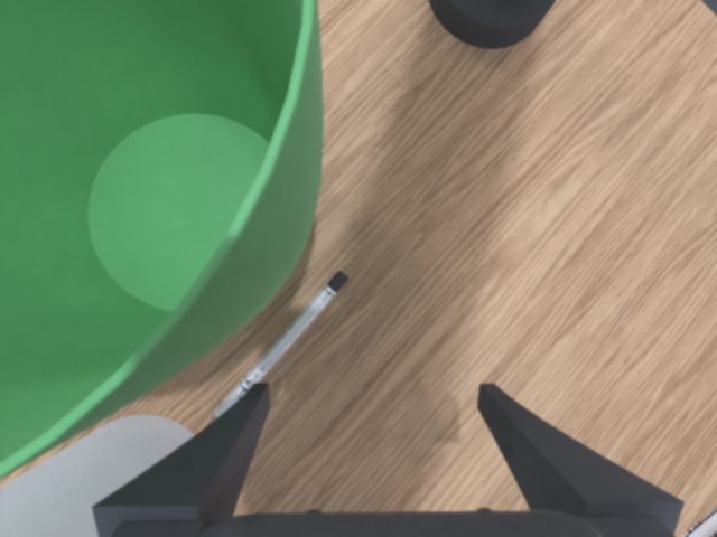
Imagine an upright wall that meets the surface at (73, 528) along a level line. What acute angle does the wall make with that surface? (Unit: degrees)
About 0°
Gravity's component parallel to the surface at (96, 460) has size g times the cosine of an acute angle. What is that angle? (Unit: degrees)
About 0°
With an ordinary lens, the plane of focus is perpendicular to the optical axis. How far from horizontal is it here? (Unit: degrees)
About 6°
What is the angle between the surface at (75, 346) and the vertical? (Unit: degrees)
About 9°
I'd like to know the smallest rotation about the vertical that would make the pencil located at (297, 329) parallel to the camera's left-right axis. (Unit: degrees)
About 49°
